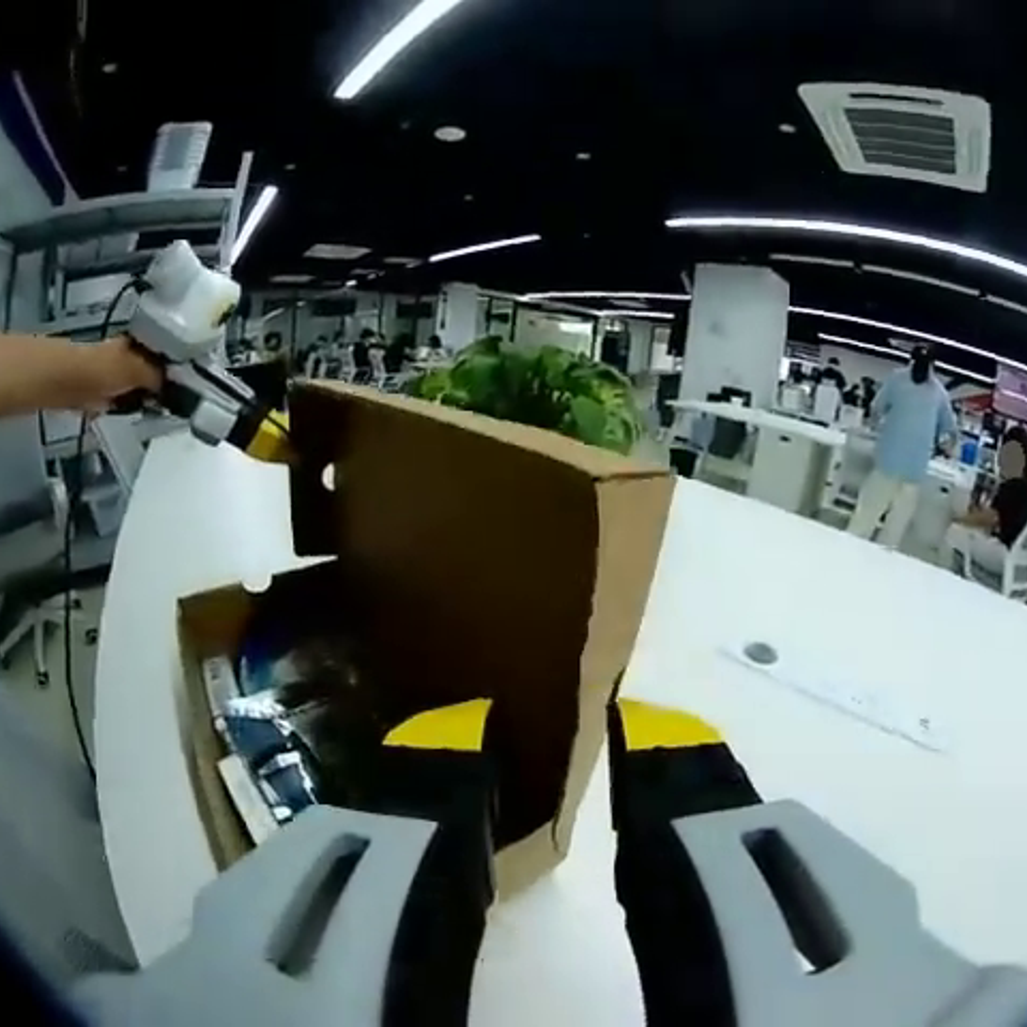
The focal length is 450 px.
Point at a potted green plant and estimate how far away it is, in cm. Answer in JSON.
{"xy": [546, 386], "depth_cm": 62.1}
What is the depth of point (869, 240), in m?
2.99
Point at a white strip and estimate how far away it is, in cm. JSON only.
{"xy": [856, 230], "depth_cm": 264.7}
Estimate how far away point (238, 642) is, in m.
0.30
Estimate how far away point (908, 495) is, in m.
2.01
